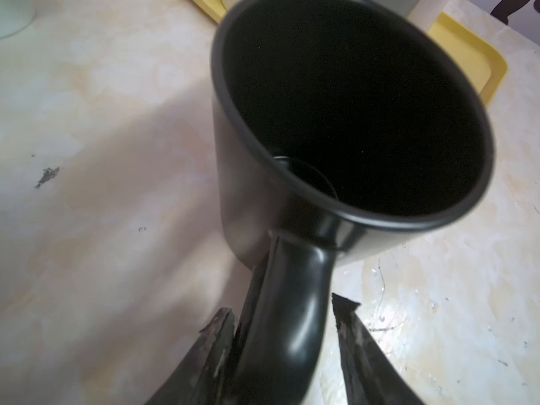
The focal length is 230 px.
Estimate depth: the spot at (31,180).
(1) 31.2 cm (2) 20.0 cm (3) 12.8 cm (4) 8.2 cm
3
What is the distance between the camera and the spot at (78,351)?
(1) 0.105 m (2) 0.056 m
1
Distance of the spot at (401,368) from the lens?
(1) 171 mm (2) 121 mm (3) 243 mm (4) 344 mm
2
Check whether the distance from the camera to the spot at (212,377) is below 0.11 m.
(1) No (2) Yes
2
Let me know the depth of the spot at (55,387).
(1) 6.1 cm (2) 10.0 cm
2
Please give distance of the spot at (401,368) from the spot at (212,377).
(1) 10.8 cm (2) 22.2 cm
1
